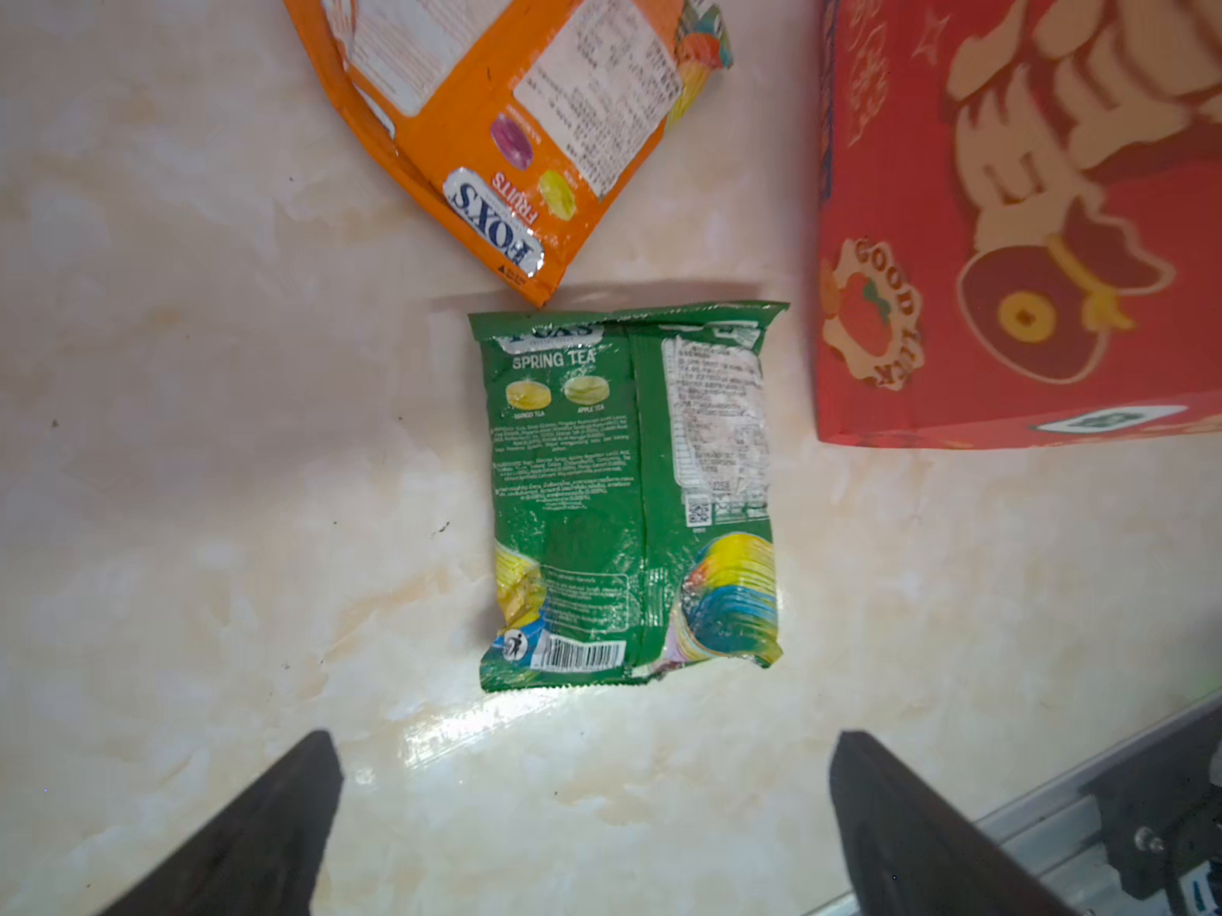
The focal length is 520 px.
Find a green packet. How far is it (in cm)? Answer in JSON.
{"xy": [631, 490], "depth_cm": 20.0}
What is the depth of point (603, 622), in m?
0.199
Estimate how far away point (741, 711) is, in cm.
25.4
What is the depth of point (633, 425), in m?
0.205
